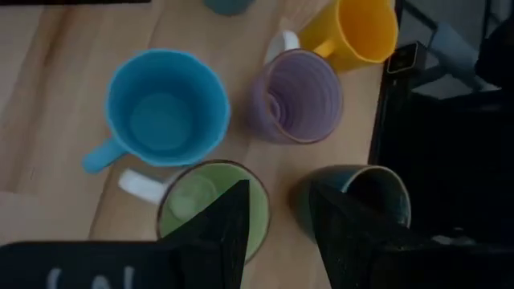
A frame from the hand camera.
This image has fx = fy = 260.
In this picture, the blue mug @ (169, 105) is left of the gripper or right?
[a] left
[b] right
a
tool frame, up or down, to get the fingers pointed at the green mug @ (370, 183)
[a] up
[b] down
b
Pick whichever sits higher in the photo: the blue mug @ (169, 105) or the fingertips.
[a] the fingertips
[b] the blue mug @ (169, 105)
b
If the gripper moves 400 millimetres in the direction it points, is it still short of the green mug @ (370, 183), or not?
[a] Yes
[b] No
b
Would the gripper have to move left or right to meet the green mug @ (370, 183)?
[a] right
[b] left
a
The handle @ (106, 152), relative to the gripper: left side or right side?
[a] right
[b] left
b
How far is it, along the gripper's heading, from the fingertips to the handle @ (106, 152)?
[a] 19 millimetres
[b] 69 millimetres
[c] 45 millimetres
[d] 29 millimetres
b
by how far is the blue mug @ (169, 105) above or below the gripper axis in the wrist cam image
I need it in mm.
Up 3 millimetres
